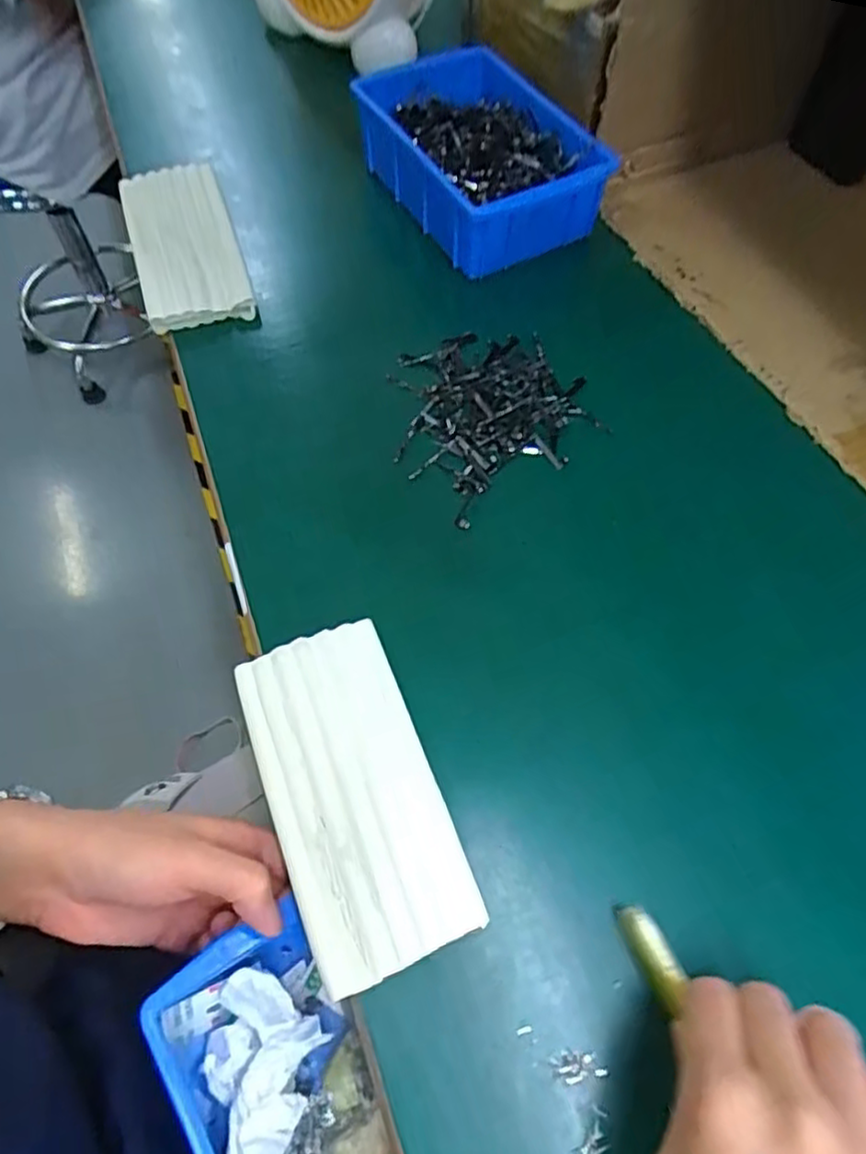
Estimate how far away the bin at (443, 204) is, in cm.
52.8
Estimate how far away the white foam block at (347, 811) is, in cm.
32.8
